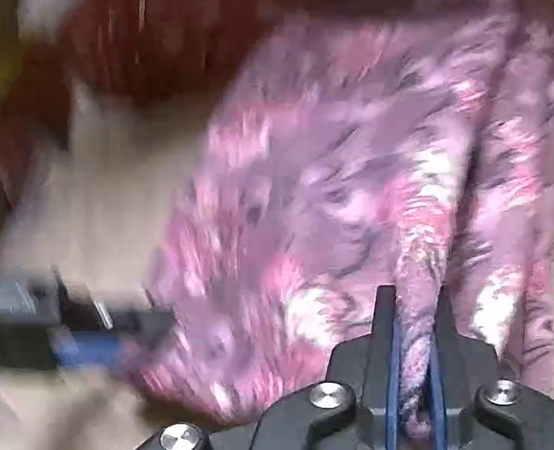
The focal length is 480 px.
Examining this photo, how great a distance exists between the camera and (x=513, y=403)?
7.0cm

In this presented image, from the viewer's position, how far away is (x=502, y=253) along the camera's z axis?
138mm

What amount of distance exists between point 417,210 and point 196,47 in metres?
0.526

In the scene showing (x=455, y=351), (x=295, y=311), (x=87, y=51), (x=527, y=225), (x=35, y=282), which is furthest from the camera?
(x=87, y=51)

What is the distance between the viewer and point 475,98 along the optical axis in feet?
0.535

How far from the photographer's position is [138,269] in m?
0.354

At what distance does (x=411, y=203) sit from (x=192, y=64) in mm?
549

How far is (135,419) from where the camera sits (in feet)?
0.846

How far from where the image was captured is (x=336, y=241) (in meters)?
0.175

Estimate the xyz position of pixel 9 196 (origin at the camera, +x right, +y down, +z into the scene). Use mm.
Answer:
(-619, -42, 984)

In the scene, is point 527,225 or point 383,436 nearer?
point 383,436

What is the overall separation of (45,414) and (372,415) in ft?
1.141

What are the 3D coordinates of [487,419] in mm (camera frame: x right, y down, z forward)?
(33, 33, 70)

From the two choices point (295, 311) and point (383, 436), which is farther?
point (295, 311)

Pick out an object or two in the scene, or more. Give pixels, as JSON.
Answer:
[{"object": "floral cloth", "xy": [350, 171]}]

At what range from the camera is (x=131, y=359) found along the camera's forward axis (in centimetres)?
23.7

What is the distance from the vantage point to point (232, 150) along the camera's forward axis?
0.946ft

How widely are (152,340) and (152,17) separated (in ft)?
1.599
